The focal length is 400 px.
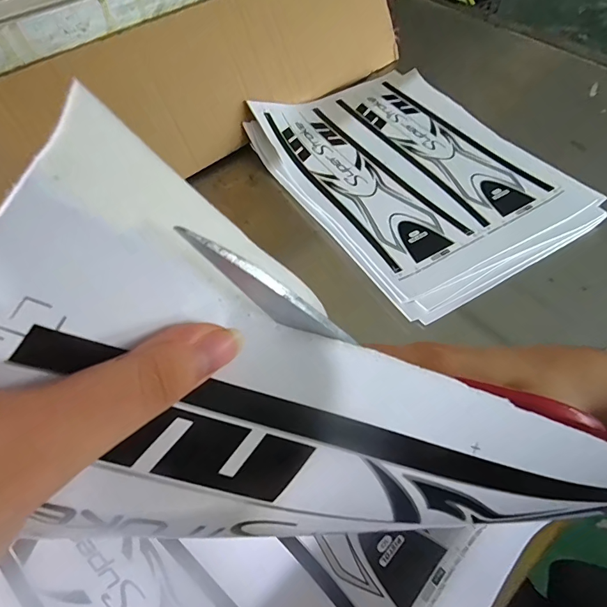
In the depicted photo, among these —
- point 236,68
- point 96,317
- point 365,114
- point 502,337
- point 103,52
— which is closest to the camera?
point 96,317

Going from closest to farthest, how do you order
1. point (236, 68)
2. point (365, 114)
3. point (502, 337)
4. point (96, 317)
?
point (96, 317) < point (502, 337) < point (236, 68) < point (365, 114)

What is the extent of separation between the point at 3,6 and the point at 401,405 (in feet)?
1.18

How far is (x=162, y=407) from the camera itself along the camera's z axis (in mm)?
91

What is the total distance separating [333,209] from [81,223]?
364 mm

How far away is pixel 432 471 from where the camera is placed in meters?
0.12

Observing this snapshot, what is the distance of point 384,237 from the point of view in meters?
0.40

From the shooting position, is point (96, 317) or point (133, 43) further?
point (133, 43)

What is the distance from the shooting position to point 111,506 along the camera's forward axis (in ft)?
0.30

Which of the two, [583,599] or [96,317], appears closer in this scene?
[96,317]

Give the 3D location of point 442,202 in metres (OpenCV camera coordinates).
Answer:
(0.144, -0.104, 0.426)

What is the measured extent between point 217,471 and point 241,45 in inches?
19.65

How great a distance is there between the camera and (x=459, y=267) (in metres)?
0.38

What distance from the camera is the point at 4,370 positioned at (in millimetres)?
77

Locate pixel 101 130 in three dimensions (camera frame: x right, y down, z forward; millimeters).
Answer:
(-38, -33, 77)

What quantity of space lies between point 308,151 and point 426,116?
0.16m

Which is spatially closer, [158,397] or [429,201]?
[158,397]

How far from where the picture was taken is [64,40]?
0.27 m

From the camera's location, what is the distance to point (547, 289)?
0.37 metres

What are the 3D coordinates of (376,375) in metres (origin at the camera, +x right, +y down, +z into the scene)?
(0.023, 0.022, 0.124)

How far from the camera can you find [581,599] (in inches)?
13.27

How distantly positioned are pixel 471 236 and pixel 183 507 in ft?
1.22
